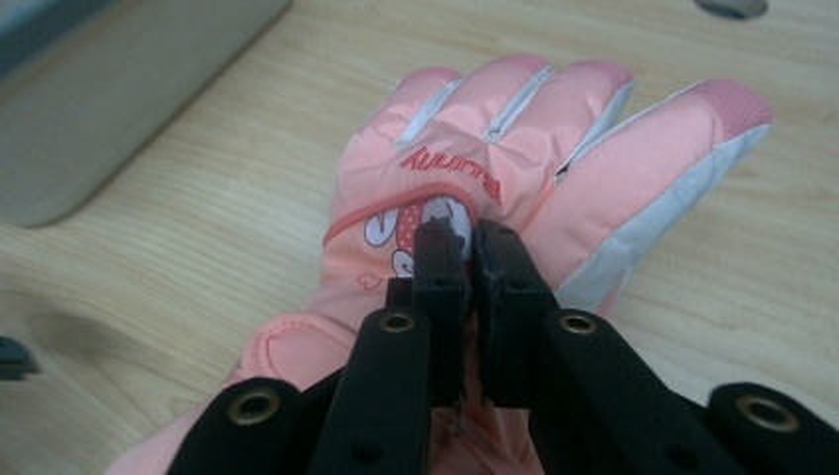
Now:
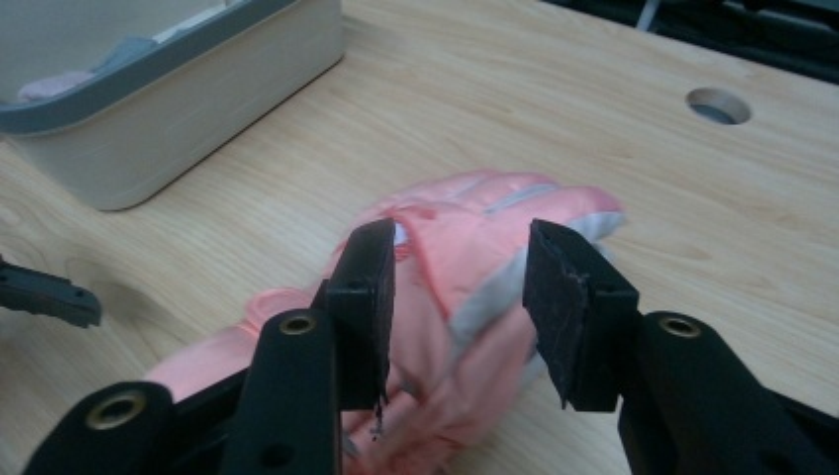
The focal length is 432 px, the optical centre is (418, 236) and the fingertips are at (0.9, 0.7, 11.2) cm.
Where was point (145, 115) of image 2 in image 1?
[51, 98]
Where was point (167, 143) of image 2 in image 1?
[91, 131]
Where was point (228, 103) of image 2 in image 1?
[161, 73]
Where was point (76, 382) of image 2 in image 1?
[27, 446]
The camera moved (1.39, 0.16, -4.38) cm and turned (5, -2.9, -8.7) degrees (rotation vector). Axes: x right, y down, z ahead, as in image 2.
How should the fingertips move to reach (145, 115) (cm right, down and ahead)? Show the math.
In image 1: (51, 98)
Lens distortion: small
Without the rotation = (51, 98) rotated by (-5, 2.9, 8.7) degrees = (117, 95)
Shift in x = 117 - 145 = -28 px
Pixels from centre = 117 - 418 = -301 px
Depth = (focal length · move right - pixels from centre · move ahead) / shift = (432 · 1.39 - (-301) · (-4.38)) / (-28) = (600.48 - 1318.38) / (-28) = -717.9 / (-28) = 25.6 cm
Right of the camera ≈ -16.3 cm
Down from the camera ≈ -7.3 cm
From the fingertips = (right, down, depth) - fingertips = (-16.3, -7.3, 25.6) - (0.9, 0.7, 11.2) = (-17.2, -8.0, 14.4) cm
Would closing now pinch that exact spot? no
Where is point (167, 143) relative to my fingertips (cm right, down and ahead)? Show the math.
In image 1: (91, 131)
Lens distortion: small
Without the rotation = (91, 131) rotated by (-5, 2.9, 8.7) degrees = (146, 129)
Shift in x = 146 - 167 = -21 px
Pixels from centre = 146 - 418 = -272 px
Depth = (focal length · move right - pixels from centre · move ahead) / shift = (432 · 1.39 - (-272) · (-4.38)) / (-21) = (600.48 - 1191.36) / (-21) = -590.88 / (-21) = 28.1 cm
Right of the camera ≈ -16.5 cm
Down from the camera ≈ -6.1 cm
From the fingertips = (right, down, depth) - fingertips = (-16.5, -6.1, 28.1) - (0.9, 0.7, 11.2) = (-17.4, -6.8, 16.9) cm
Would closing now pinch that exact spot? no
